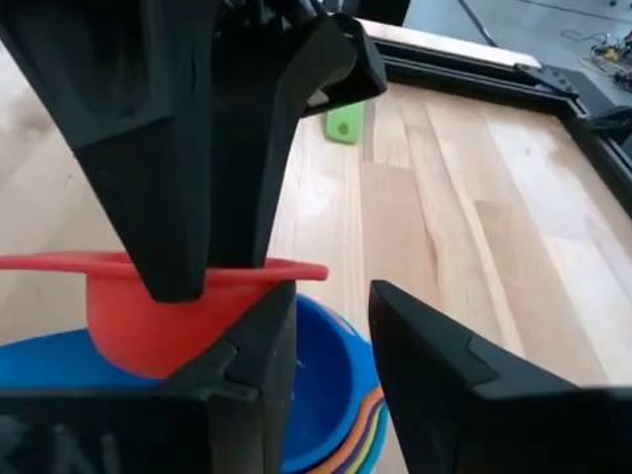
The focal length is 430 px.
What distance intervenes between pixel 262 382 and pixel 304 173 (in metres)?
0.278

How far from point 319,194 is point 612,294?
21.4 centimetres

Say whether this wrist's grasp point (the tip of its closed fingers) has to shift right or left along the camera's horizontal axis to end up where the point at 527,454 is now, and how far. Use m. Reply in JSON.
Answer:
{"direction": "right", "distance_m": 0.019}

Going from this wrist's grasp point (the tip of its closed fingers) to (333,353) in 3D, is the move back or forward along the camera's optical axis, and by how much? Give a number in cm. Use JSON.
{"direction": "forward", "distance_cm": 5.0}

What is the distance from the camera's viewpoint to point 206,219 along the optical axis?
3.60 inches

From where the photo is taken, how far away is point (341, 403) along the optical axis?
0.147 metres

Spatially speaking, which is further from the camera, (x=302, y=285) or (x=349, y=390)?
(x=302, y=285)

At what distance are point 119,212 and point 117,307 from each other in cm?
2.7

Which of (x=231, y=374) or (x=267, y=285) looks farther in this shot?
(x=267, y=285)

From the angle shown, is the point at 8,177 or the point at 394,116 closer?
the point at 8,177

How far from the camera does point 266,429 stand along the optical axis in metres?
0.066

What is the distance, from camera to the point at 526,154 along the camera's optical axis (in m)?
0.419

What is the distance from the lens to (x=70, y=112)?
0.285 ft

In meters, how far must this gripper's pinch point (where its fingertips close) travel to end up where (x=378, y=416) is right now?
0.059

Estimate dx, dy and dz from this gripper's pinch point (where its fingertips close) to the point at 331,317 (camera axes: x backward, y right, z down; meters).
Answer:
(-0.056, 0.001, 0.013)

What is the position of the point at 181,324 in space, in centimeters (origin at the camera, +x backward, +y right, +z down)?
(-10.2, -3.3, 2.1)

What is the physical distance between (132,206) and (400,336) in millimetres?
62

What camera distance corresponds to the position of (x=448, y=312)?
0.261 metres

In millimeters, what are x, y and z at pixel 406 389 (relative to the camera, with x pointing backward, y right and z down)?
(-83, 17, 29)

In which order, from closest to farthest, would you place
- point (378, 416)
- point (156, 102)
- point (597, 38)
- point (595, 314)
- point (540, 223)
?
point (156, 102), point (378, 416), point (595, 314), point (540, 223), point (597, 38)

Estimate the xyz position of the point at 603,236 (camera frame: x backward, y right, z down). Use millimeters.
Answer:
(-348, 227, -1)

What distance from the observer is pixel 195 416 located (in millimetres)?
33

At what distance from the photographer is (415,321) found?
0.083 meters

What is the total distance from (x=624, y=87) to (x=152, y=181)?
385.2 centimetres

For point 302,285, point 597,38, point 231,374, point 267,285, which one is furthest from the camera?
point 597,38

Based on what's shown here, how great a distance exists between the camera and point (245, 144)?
11.5 centimetres

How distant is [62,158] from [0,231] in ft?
0.243
